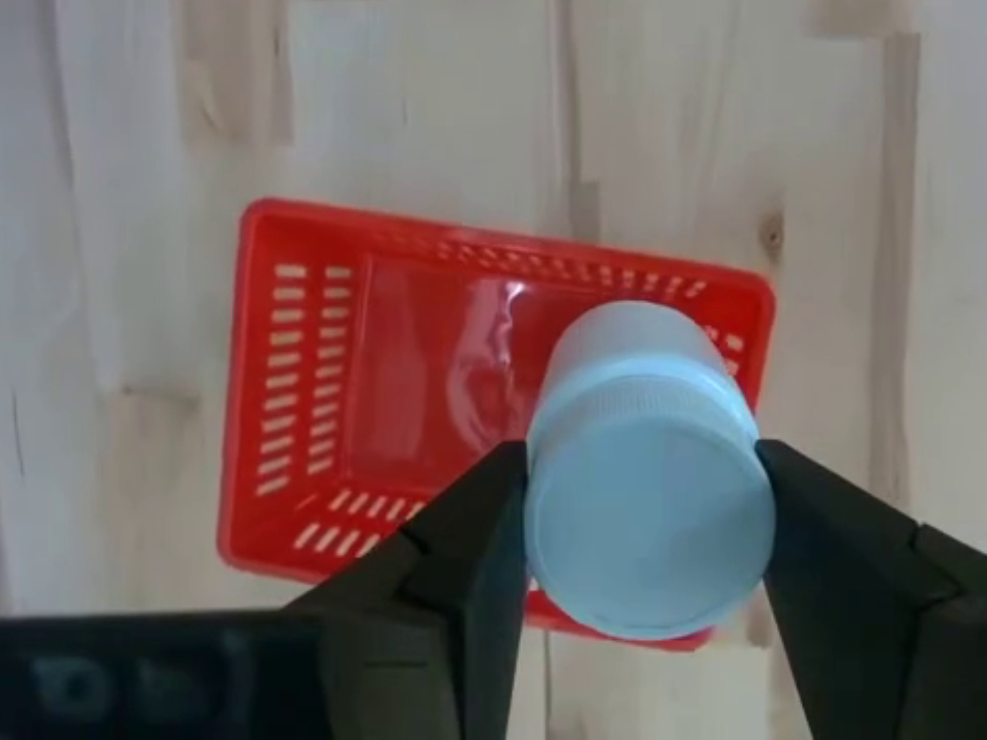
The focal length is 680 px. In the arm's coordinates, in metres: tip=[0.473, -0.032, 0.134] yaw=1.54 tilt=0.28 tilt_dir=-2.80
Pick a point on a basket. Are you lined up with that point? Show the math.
Basket: pixel (403, 314)
Spot straight below the gripper: (657, 482)
Gap right in the image ≈ -0.095 m
Gap up in the image ≈ 0.025 m
Image right, in the arm's axes = (cos(yaw), sin(yaw)) = (cos(1.54), sin(1.54)) = (0.031, 1.000)
Image up, in the arm's axes = (-sin(yaw), cos(yaw)) = (-1.000, 0.031)
Move = gap right × image right + gap up × image up = -0.095 × (0.031, 1.000) + 0.025 × (-1.000, 0.031) = (-0.028, -0.094) m
Goal = tip + move = (0.473, -0.032) + (-0.028, -0.094) = (0.445, -0.126) m
Distance to move = √((-0.028)² + (-0.094)²) = 0.098 m
Lined up (within 0.02 m)? 0.098 ≥ 0.02, so no
